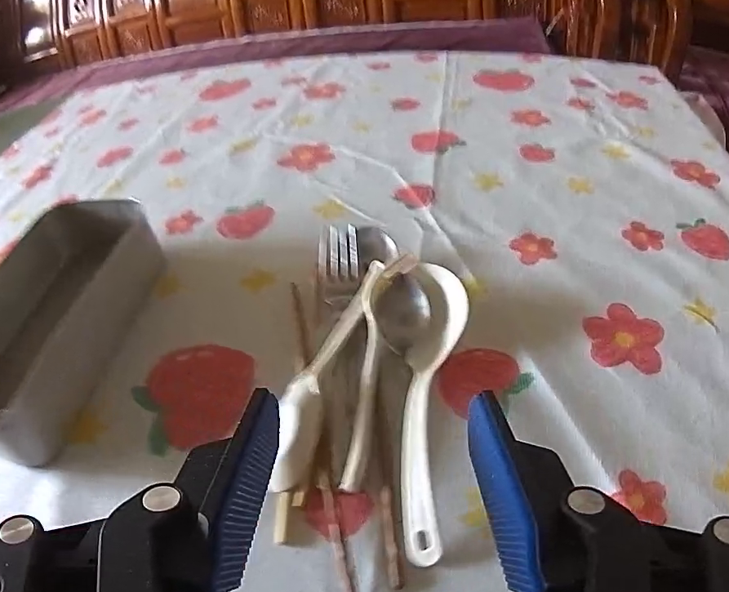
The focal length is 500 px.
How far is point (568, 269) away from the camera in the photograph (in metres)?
0.33

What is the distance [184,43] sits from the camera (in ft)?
4.38

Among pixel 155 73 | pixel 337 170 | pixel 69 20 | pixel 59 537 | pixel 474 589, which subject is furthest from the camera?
pixel 69 20

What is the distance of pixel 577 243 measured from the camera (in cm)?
34.7

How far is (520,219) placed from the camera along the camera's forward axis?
373 millimetres

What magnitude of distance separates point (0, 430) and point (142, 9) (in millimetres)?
1531

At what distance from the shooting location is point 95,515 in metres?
0.23

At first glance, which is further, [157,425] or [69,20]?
[69,20]

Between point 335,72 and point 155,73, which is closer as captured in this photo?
point 335,72

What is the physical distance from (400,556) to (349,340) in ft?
0.44

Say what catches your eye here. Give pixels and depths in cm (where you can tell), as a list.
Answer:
- steel spoon (403, 311): 29.7 cm
- strawberry-print tablecloth (581, 187): 39.6 cm
- fork (338, 252): 33.5 cm
- empty metal tray (51, 318)

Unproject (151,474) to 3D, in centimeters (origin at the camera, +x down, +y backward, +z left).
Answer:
(10.0, -25.1, 11.9)

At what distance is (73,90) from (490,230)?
138.3cm

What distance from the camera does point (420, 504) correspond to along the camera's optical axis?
21.2 centimetres

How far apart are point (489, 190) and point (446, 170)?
49 mm

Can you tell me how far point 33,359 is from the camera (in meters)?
0.32

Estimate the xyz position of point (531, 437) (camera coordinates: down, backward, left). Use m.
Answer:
(0.074, -0.245, -0.087)

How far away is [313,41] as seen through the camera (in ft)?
3.71
